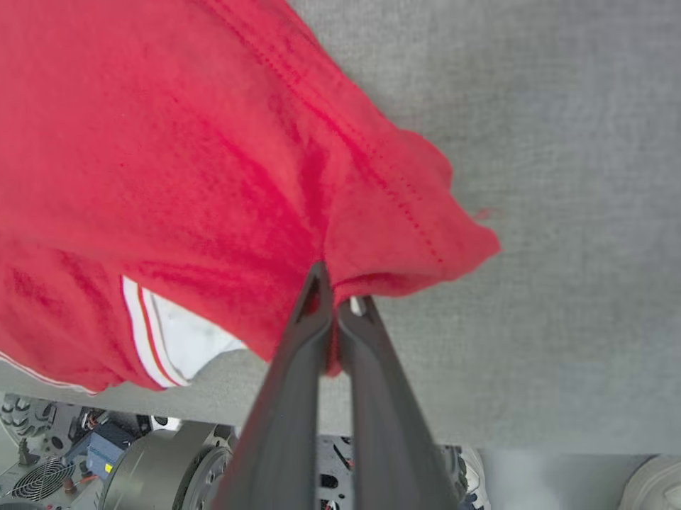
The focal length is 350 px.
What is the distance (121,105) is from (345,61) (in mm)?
94

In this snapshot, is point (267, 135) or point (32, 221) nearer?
point (267, 135)

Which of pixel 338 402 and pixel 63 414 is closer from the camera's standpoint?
pixel 338 402

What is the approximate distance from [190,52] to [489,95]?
11.0 centimetres

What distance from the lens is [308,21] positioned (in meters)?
0.12

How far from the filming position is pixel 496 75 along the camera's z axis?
0.391ft

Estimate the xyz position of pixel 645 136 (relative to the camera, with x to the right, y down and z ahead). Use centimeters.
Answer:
(10.7, -4.1, 11.9)

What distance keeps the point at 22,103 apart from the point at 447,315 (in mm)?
209

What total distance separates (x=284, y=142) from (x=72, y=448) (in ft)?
2.40

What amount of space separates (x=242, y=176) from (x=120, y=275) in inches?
3.12

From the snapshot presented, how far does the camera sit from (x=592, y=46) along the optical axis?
0.370ft

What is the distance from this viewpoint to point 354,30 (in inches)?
4.73

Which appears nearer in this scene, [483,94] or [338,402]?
[483,94]

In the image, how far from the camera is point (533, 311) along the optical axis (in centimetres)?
14.3

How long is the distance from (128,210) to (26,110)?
0.07 metres

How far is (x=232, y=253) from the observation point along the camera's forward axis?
0.474ft

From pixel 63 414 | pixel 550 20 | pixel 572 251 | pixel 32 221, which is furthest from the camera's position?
pixel 63 414

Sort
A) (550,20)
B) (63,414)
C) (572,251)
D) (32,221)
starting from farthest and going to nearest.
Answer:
(63,414)
(32,221)
(572,251)
(550,20)

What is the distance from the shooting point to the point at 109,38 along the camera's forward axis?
0.419 ft

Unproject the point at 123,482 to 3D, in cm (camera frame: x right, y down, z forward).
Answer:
(-22.9, 24.1, 34.9)

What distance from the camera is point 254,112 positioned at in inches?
4.95

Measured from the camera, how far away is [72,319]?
6.65 inches

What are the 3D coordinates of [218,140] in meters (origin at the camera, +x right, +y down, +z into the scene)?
(-0.049, -0.046, 0.136)
